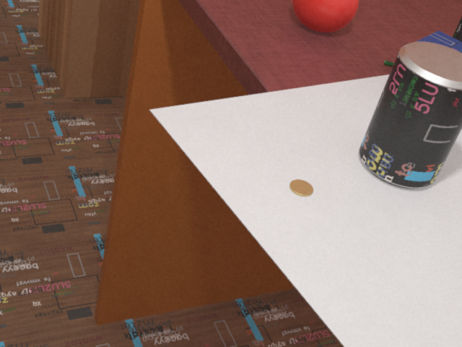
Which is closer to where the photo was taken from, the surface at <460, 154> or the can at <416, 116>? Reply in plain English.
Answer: The can at <416, 116> is nearer.
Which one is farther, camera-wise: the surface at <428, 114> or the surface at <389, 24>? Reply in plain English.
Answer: The farther one is the surface at <389, 24>.
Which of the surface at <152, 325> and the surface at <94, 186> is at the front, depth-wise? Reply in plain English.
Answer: The surface at <152, 325> is closest.
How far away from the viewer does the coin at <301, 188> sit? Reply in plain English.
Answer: Close to 562 mm.
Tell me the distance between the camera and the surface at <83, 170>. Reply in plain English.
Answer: 1757 mm.
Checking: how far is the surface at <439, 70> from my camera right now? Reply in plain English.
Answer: It's about 543 mm away.
